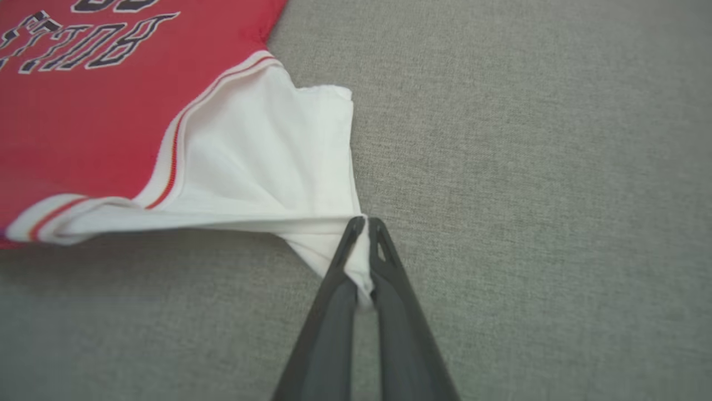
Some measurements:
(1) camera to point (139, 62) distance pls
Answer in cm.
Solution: 15.7 centimeters.
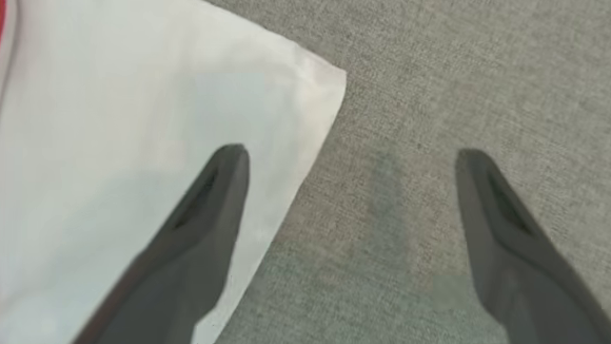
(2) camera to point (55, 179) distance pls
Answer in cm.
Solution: 16.2 centimeters.
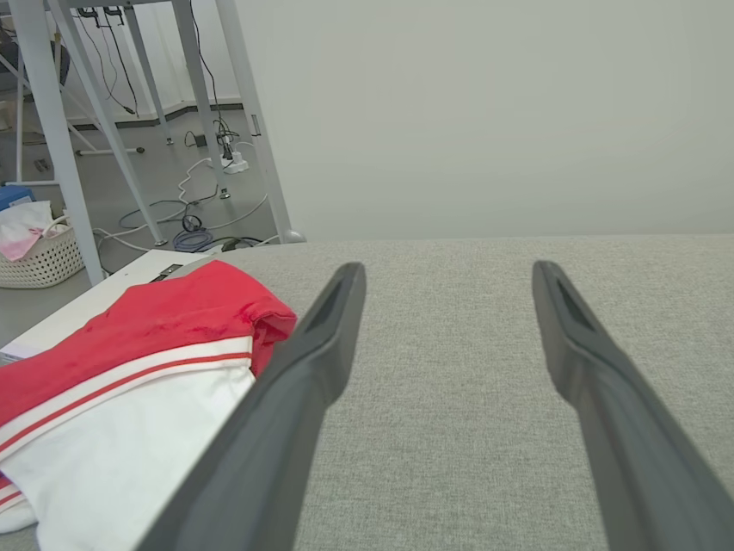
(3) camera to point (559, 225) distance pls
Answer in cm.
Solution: 66.8 centimeters.
